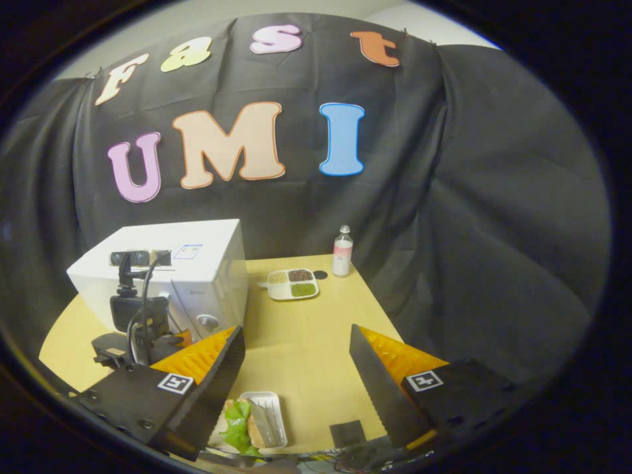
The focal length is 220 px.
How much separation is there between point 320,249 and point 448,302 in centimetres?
60.0

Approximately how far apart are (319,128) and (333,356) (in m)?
0.742

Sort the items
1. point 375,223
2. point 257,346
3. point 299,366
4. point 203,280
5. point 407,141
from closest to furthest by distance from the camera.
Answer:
point 203,280, point 299,366, point 257,346, point 407,141, point 375,223

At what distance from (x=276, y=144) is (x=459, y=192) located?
0.690 meters

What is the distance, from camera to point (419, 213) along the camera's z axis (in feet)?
2.792

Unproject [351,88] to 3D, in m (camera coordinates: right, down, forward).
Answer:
(0.140, -0.590, 0.559)

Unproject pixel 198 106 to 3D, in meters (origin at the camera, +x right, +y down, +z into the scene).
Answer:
(-0.369, -0.492, 0.485)

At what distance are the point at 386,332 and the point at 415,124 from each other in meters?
0.813

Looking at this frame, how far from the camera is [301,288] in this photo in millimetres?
651

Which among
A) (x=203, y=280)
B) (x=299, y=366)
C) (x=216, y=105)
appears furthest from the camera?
(x=216, y=105)

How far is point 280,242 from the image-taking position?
2.597ft

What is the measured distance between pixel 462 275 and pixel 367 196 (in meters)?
0.506

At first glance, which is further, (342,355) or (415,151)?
(415,151)

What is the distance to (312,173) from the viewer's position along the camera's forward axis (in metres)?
0.691

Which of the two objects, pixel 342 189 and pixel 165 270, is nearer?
pixel 165 270

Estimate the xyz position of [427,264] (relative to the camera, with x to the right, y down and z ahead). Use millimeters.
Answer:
(497, 132, 840)

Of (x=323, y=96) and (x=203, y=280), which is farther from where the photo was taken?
(x=323, y=96)

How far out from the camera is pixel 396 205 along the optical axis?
82.1 centimetres

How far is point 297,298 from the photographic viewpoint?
0.603 meters

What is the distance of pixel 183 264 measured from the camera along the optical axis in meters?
0.327

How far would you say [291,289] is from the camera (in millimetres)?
642

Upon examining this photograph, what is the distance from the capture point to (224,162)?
60.2cm

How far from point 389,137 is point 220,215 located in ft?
2.281
